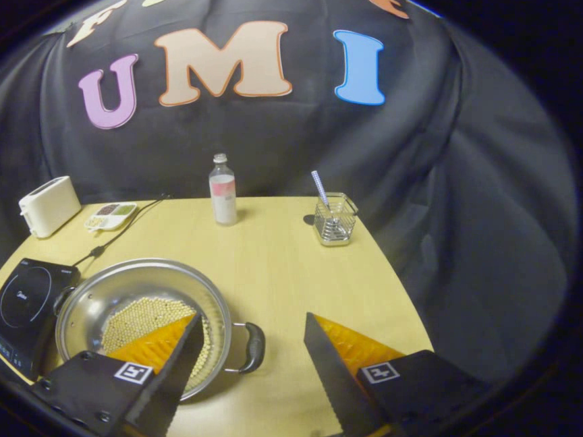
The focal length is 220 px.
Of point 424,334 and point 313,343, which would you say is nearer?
point 313,343

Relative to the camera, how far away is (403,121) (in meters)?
0.568

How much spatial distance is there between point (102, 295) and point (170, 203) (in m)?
0.449

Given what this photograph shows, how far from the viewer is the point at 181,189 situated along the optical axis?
2.117ft

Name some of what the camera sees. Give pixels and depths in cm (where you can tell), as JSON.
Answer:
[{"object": "white toaster", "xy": [49, 205]}, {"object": "straw", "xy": [320, 189], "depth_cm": 49.8}, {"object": "small bottle", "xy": [222, 199], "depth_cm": 49.0}, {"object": "table", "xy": [296, 272], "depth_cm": 39.6}, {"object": "steel pot", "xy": [140, 281], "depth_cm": 27.1}, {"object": "black induction cooktop", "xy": [25, 305]}]

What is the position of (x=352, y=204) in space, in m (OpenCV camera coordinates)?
(0.137, -0.037, 0.472)

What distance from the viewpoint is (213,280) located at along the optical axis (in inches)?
14.11

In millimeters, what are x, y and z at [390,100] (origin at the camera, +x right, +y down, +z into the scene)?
(327, -416, 537)

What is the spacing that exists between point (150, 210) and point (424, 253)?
3.398ft

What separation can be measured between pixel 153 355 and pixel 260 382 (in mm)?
204

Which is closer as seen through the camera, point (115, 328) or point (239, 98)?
point (115, 328)

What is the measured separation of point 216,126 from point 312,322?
600mm

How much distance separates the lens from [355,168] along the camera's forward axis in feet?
2.170

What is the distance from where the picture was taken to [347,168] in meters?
0.660

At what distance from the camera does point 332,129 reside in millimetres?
586

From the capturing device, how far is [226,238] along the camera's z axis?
477 millimetres

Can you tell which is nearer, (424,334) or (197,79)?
(424,334)

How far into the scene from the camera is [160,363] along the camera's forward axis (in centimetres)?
6.5
